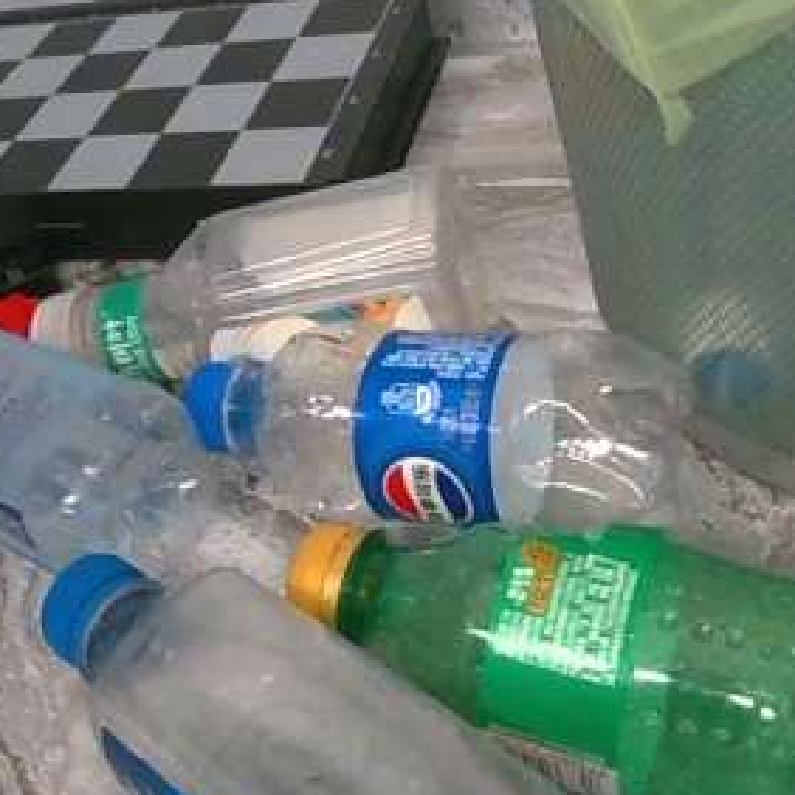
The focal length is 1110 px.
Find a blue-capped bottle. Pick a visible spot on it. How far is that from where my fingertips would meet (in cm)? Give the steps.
Where the fingertips would meet: at (357, 657), depth ≈ 9.3 cm
Blue-capped bottle: at (449, 429), depth ≈ 30.1 cm
Ahead = object depth − fingertip depth = 30.1 − 9.3 = 20.8 cm
Right of the fingertips ≈ 2.8 cm
Down from the fingertips ≈ 1.6 cm
Distance = √(ahead² + right² + down²) = √(20.8² + 2.8² + 1.6²) = 21.0 cm
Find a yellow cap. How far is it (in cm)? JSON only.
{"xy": [319, 570], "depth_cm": 28.2}
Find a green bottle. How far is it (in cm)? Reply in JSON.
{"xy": [669, 678], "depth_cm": 22.5}
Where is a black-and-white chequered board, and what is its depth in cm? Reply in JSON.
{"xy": [224, 91], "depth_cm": 50.6}
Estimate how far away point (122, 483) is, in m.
0.324
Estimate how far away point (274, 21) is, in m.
0.554
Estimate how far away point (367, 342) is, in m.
0.335
